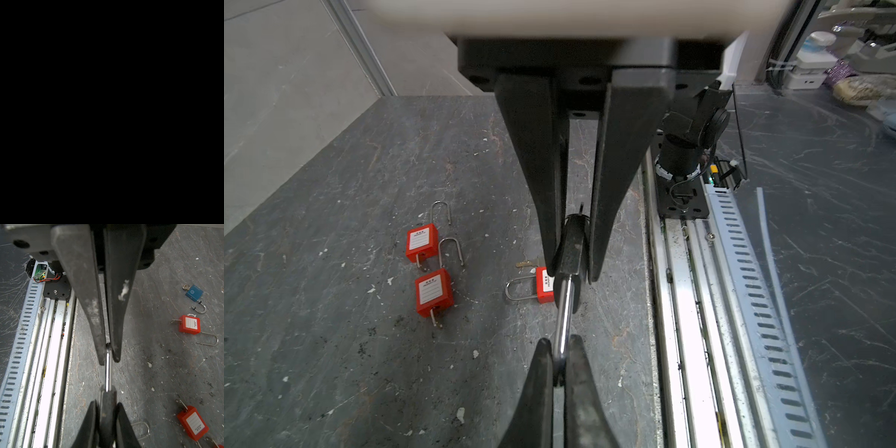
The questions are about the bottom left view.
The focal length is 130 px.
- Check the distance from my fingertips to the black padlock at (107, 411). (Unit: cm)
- about 2.2 cm
